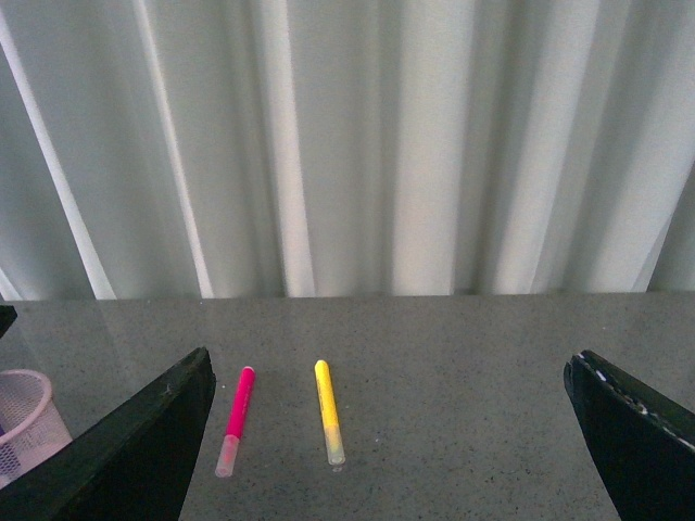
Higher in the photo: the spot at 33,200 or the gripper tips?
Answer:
In the photo, the spot at 33,200 appears higher than the gripper tips.
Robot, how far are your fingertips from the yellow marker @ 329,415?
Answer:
371 mm from the fingertips.
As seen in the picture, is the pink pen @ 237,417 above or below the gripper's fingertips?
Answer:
In the picture, the pink pen @ 237,417 is below the gripper's fingertips.
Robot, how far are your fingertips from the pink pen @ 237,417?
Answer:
390 mm from the fingertips.
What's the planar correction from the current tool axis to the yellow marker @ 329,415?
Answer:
It's 28 mm left and 287 mm down in the gripper's frame.
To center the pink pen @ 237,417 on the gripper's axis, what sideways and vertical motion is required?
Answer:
The alignment correction needed for the pink pen @ 237,417 in the gripper frame is 123 mm left and 289 mm down.
